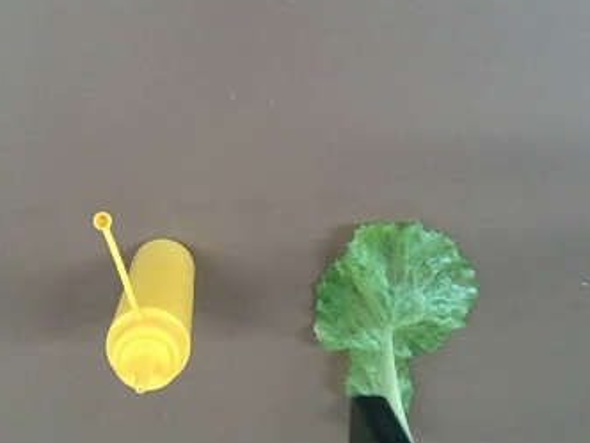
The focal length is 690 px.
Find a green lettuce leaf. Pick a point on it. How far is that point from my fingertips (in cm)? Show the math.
Where the fingertips would meet: pixel (154, 410), depth: about 16.4 cm
Green lettuce leaf: pixel (398, 290), depth: about 50.3 cm
Forward = object depth - fingertip depth = 50.3 - 16.4 = 33.9 cm
Right of the fingertips: about 15.6 cm
Down from the fingertips: about 3.6 cm
Distance = sqrt(forward^2 + right^2 + down^2) = sqrt(33.9^2 + 15.6^2 + 3.6^2) = 37.5 cm
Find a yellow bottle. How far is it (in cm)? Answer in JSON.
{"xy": [150, 333], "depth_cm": 37.3}
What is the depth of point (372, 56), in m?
0.493
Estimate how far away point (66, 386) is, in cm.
54.0
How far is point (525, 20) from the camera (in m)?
0.487
